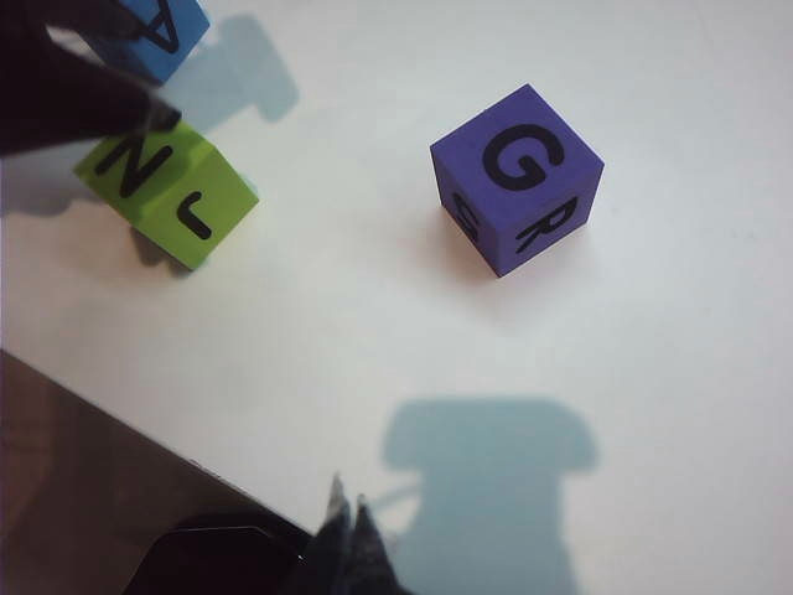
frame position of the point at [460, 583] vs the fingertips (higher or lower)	lower
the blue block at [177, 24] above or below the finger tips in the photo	above
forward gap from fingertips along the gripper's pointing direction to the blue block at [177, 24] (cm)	29.5
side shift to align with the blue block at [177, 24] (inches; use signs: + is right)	-5.0
